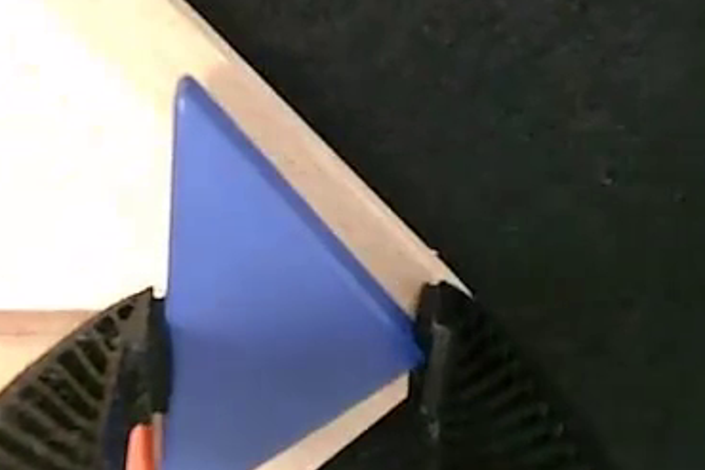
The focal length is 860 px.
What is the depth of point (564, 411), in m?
0.100
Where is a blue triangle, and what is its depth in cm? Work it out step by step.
Position in the image: (286, 335)
Endpoints: (166, 300), (400, 310)
Size in the image = √((400 − 166)² + (310 − 300)²) = 234 px
Physical size ≈ 3.4 cm
Distance = focal length × physical size / size in the image = 860 × 3.4 / 234 = 12.5 cm
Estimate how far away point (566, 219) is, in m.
0.130
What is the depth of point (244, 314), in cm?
12.2
